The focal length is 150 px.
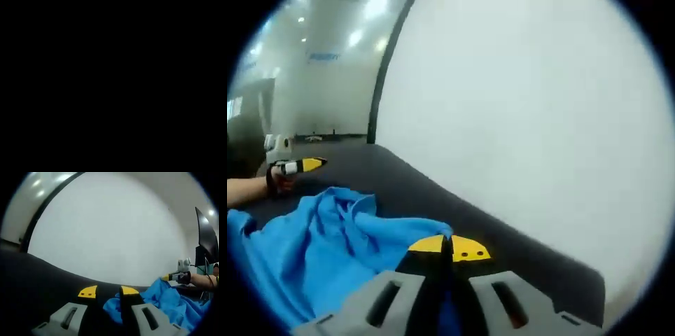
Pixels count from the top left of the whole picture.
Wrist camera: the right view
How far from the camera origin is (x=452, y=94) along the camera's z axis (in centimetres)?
41.9

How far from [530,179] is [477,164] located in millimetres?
147

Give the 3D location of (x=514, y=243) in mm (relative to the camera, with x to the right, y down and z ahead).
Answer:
(141, 168, 275)

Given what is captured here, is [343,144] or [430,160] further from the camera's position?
[343,144]

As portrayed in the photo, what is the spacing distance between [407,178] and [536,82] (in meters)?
0.474

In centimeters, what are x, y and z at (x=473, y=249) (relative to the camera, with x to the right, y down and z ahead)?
(1.5, 5.5, 8.7)

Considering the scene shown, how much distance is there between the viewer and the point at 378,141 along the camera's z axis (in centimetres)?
83.0

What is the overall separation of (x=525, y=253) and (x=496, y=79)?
0.414 meters

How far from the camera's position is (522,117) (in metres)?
0.291

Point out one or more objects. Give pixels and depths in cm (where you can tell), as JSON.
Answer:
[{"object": "blue cloth", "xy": [332, 245]}, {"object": "dark table", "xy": [423, 193], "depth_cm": 42.0}]

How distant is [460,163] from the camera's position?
42.9 centimetres

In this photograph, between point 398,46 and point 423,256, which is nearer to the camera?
point 423,256

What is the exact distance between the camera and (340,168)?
0.418 m

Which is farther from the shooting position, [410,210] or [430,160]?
[430,160]

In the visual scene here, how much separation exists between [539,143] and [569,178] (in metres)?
0.103

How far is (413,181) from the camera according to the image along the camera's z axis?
47.7 cm

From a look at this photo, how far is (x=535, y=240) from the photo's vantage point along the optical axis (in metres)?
0.290

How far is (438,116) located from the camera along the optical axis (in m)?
0.467
